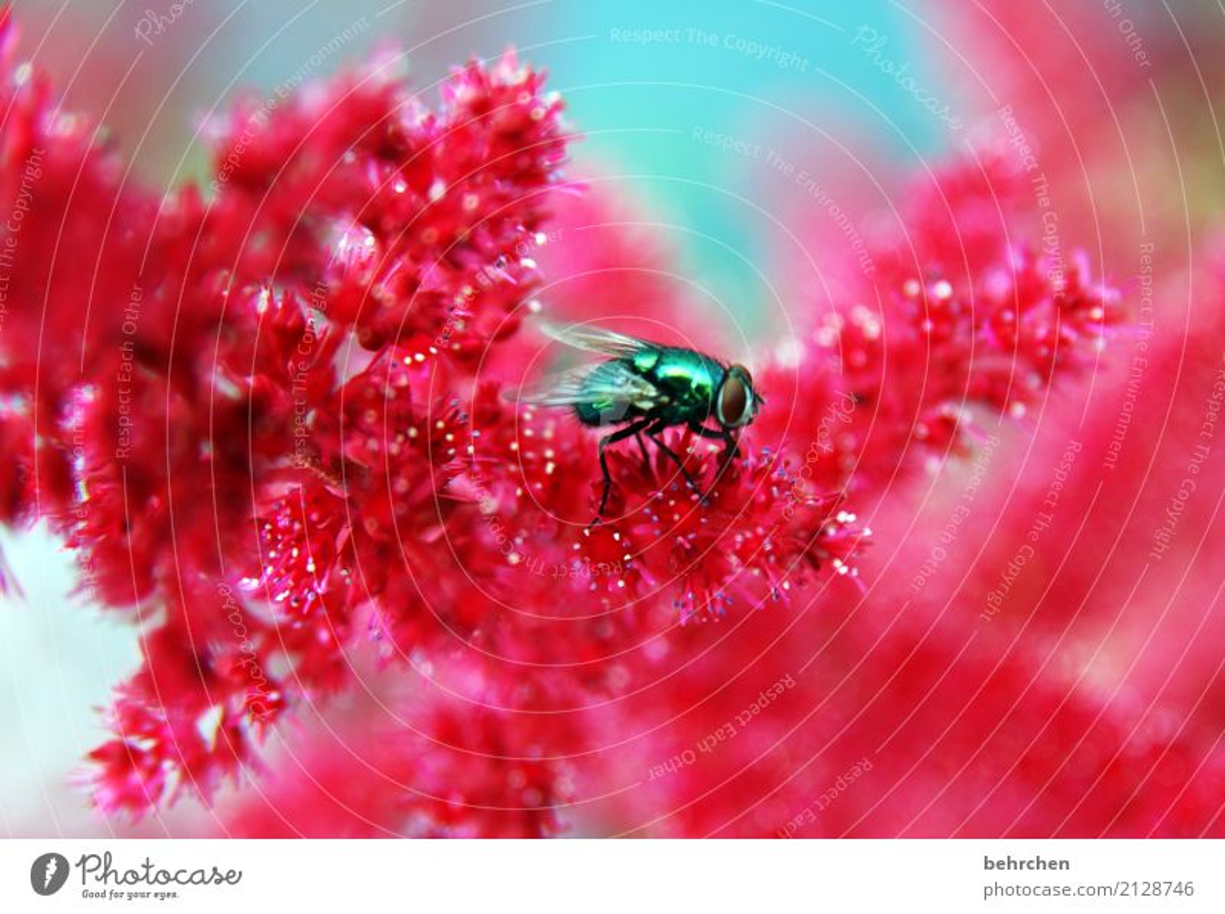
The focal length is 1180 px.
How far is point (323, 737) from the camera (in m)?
0.06
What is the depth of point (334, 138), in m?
0.05
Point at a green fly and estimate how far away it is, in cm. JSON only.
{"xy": [648, 392], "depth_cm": 5.3}
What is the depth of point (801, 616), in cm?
5.5
